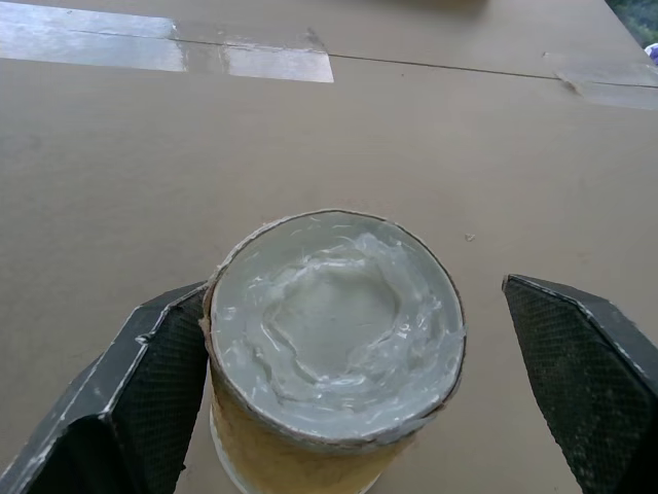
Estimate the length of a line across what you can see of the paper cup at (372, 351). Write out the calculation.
Real span ≈ 5.1 cm
Edges: (208, 351), (465, 351)
Span in the image = 465 − 208 = 257 px
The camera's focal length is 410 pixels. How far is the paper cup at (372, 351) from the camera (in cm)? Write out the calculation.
Depth = focal length × real span ÷ span in the image = 410 × 5.1 ÷ 257 = 8.1 cm
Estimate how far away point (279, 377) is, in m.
0.074
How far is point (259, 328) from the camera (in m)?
0.078
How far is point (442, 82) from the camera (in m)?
0.252
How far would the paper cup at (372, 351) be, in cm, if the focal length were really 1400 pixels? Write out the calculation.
Depth = focal length × real span ÷ span in the image = 1400 × 5.1 ÷ 257 = 27.8 cm
